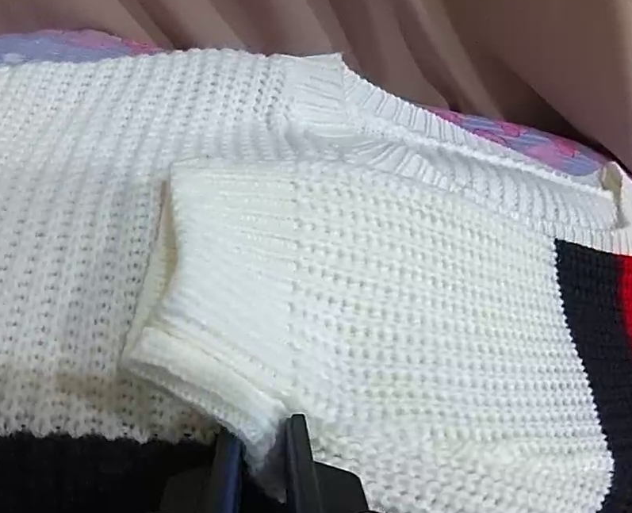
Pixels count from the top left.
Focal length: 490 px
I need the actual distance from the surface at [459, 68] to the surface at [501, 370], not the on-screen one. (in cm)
24.7 centimetres
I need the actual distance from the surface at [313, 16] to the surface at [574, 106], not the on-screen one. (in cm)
20.4 centimetres
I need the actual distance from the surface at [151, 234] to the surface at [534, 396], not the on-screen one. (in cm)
12.8 centimetres
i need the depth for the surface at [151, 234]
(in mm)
128 millimetres
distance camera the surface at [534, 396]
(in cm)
14.3 centimetres
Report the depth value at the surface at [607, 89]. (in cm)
29.2 centimetres
